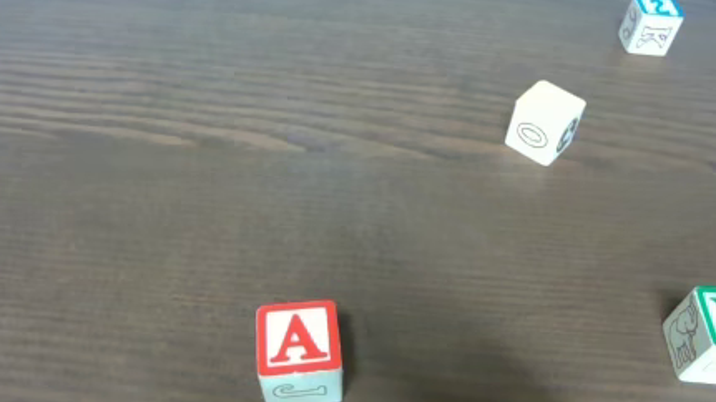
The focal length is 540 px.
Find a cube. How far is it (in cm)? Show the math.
Location: (547, 115)
Edge pixels: (526, 155), (561, 88)
Apparent span = √((561 - 526)² + (155 - 88)²) = 76 px
Physical span ≈ 4.1 cm
Depth = focal length × physical span / apparent span = 540 × 4.1 / 76 = 29.1 cm
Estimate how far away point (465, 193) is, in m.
0.291
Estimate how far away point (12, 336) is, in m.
0.221
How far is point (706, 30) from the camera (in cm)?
42.2
